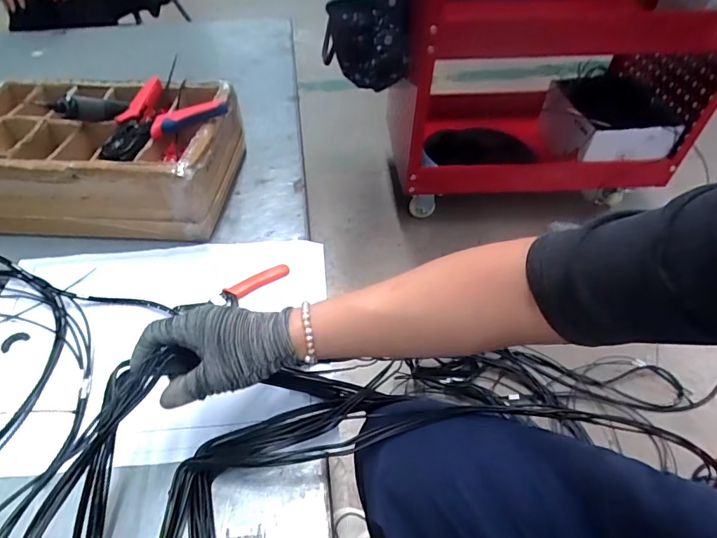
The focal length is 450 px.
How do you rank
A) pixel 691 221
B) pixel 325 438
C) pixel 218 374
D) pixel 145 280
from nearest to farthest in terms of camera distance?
pixel 691 221 < pixel 218 374 < pixel 325 438 < pixel 145 280

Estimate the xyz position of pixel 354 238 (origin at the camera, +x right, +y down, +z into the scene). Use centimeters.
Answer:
(-1.5, -9.6, 140.2)

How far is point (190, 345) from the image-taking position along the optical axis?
361 millimetres

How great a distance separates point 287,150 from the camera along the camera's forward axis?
0.825 m

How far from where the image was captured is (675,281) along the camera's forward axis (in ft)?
0.834

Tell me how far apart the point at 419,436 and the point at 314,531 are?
121mm

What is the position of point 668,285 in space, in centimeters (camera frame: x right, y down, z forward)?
(17.1, 0.9, 25.7)

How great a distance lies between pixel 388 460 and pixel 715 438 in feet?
2.877

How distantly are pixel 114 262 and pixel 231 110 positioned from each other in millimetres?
312

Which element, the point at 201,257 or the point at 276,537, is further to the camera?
the point at 201,257

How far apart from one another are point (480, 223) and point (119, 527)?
48.87 inches

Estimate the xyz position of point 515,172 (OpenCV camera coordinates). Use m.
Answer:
(0.443, -0.274, 1.307)

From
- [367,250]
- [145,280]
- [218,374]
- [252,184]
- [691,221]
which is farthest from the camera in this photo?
[367,250]

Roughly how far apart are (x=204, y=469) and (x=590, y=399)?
32.65 inches

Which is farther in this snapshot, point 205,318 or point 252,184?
point 252,184

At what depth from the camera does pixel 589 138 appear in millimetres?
1234

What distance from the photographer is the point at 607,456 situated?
0.438 metres

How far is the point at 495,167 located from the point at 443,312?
1.037 m

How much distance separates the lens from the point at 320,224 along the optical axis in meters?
1.396

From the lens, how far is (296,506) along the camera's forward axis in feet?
1.284

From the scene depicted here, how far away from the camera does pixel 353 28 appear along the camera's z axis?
1173mm

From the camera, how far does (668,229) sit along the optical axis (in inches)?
10.19
